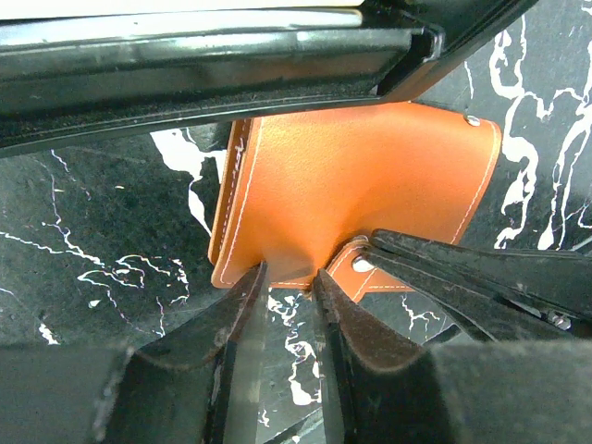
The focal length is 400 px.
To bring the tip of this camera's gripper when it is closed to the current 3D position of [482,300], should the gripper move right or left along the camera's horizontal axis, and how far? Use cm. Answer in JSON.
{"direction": "right", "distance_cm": 5.4}

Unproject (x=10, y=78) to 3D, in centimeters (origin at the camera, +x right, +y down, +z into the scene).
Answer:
(-4.7, -2.3, 6.4)

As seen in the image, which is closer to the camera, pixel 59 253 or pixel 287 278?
pixel 59 253

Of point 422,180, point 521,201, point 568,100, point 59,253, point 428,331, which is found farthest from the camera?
point 428,331

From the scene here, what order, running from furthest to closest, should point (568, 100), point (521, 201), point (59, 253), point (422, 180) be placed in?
point (521, 201)
point (568, 100)
point (422, 180)
point (59, 253)

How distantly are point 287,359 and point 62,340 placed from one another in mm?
100

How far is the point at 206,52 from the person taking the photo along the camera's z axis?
0.249ft

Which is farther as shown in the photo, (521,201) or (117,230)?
(521,201)

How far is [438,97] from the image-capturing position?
16.0cm

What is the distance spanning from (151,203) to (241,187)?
31mm

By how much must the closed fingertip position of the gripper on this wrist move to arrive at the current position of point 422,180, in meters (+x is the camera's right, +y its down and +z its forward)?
(0.050, -0.035, 0.000)

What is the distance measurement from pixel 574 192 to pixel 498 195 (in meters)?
0.070

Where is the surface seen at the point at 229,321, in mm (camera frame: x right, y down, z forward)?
(-15, 23, 90)

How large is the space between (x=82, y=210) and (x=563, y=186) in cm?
24.6

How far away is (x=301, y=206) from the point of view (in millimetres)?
135

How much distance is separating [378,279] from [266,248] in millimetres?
54

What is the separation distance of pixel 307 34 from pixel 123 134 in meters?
0.044

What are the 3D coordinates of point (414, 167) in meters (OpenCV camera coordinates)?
(0.043, -0.020, 0.145)

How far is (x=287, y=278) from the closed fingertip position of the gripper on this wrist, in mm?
4

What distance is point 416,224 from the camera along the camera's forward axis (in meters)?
0.160

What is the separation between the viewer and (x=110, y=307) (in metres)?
0.141

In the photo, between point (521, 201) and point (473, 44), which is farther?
point (521, 201)

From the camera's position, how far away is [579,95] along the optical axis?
0.649ft

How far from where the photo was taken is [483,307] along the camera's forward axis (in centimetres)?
10.8

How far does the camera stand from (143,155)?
0.400 ft

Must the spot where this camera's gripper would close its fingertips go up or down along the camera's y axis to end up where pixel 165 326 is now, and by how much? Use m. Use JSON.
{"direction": "down", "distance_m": 0.021}

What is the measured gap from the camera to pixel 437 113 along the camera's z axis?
14.3 centimetres
